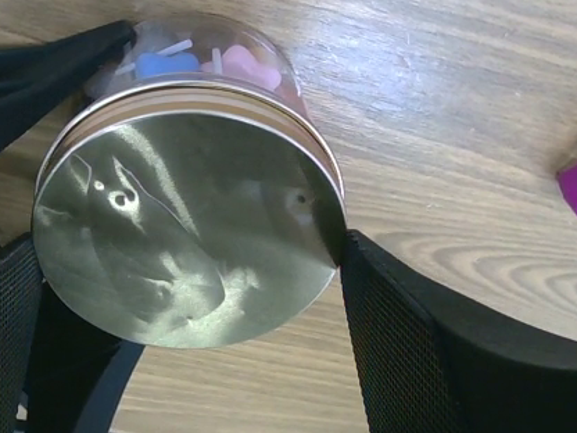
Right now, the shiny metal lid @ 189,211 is 1.8 centimetres from the gripper tips.
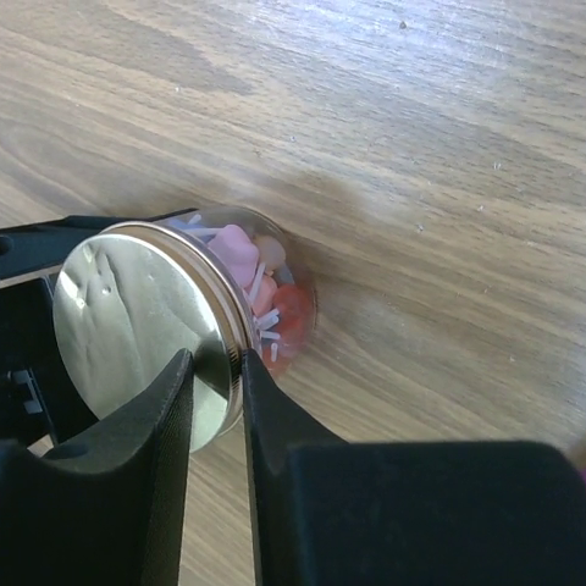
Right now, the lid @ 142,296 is 3.3 centimetres from the gripper tips.
